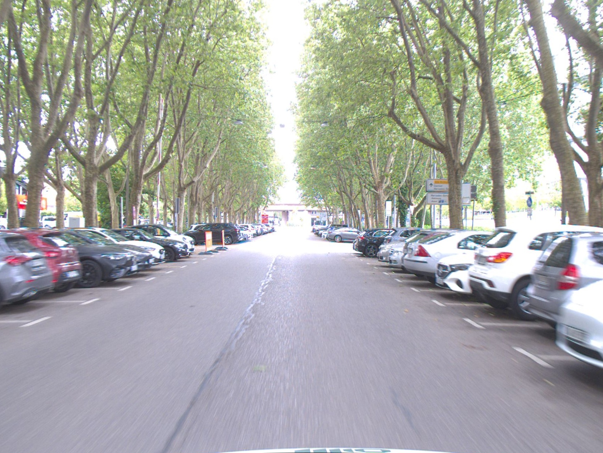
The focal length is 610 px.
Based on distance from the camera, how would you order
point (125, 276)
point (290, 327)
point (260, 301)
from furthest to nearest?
point (125, 276), point (260, 301), point (290, 327)

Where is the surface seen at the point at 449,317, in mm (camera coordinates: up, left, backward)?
(-1453, -2492, -10221)

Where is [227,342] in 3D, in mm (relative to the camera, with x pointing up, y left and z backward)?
(-1388, 940, -7699)

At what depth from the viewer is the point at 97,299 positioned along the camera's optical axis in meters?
12.6

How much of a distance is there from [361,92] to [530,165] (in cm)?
2854

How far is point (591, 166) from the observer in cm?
3089

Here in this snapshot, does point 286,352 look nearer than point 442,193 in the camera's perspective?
Yes

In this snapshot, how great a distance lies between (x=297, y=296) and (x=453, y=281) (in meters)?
3.39

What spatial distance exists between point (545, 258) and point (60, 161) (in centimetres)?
4198

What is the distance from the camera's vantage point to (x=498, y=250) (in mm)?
10708

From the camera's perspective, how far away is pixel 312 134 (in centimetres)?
6448

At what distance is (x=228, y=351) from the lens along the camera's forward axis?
7128 millimetres

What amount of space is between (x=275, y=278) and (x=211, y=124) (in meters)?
34.4

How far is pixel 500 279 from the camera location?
10.4 m

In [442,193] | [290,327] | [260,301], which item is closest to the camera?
[290,327]

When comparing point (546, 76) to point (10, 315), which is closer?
point (10, 315)

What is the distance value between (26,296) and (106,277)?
4.31 m

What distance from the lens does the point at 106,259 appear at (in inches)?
596

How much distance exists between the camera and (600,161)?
101 ft

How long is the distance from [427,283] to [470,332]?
8.04 meters

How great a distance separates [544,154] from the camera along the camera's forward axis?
2105 inches

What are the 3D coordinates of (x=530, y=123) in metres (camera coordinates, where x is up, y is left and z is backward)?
(8.32, -19.33, -51.14)
